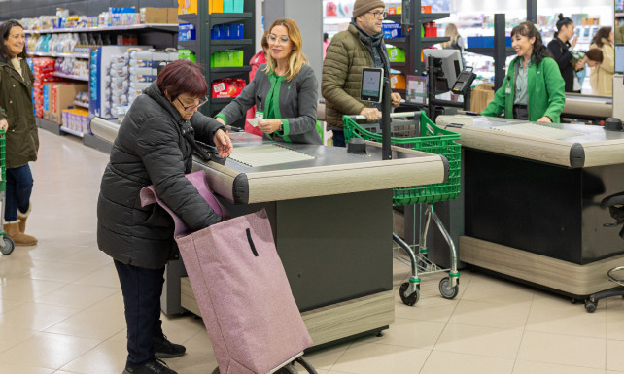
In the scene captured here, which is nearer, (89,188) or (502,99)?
(502,99)

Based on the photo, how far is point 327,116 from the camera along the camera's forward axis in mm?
4985

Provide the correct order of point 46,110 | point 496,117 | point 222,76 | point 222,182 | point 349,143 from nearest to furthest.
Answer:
point 222,182
point 349,143
point 496,117
point 222,76
point 46,110

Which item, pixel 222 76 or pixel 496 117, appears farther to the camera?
pixel 222 76

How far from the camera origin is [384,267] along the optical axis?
3998 millimetres

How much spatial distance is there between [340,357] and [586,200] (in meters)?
1.69

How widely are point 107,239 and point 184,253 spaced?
488 mm

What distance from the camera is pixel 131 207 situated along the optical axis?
129 inches

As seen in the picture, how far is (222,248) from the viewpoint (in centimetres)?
298

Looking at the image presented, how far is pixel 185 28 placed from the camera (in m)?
7.63

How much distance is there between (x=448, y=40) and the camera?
8414 mm

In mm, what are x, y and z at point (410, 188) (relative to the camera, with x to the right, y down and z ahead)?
(542, 10, 4451)

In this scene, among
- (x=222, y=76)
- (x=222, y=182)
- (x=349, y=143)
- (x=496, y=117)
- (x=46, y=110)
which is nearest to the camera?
(x=222, y=182)

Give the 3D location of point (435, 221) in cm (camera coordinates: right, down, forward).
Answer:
(71, 20, 467)

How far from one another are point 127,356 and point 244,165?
3.39 ft

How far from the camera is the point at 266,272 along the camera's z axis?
3097 millimetres

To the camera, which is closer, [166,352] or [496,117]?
[166,352]

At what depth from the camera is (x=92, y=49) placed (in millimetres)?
11874

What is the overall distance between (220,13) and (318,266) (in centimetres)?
435

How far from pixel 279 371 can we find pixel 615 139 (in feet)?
7.63

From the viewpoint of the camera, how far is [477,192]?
5.11m

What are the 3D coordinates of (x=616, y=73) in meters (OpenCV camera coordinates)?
(1.94, -0.72, 5.16)

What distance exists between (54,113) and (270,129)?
1070 centimetres
